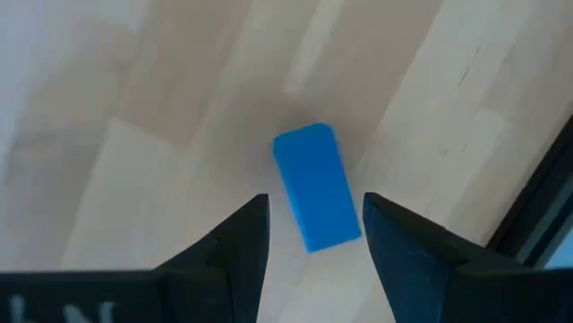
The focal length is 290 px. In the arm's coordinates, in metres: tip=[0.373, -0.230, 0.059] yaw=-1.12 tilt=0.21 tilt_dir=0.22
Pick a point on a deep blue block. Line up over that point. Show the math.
Deep blue block: at (315, 183)
Spot straight below the gripper: (303, 186)
Error right in the picture ≈ 0.006 m
Error up in the picture ≈ 0.001 m
Picture right, in the arm's axes = (cos(yaw), sin(yaw)) = (cos(-1.12), sin(-1.12)) = (0.436, -0.900)
Picture up, in the arm's axes = (-sin(yaw), cos(yaw)) = (0.900, 0.436)
Move = error right * picture right + error up * picture up = 0.006 * (0.436, -0.900) + 0.001 * (0.900, 0.436) = (0.004, -0.005) m
New position = tip + move = (0.373, -0.230) + (0.004, -0.005) = (0.377, -0.235) m
Length of the move = sqrt(0.004^2 + (-0.005)^2) = 0.006 m
Lined up already (within 0.02 m)? 0.006 < 0.02, so yes
